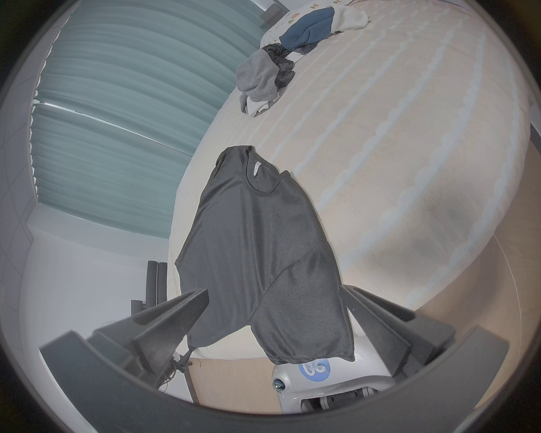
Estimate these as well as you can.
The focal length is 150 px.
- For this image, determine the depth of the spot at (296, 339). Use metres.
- Estimated at 0.155 metres.
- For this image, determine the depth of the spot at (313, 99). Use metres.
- Estimated at 0.241 metres.
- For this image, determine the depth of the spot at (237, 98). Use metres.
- Estimated at 0.692 metres.
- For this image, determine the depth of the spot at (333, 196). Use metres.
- Estimated at 0.177 metres.
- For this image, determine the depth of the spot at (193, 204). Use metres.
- Estimated at 0.668 metres.
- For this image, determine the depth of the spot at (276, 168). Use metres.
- Estimated at 0.270 metres.
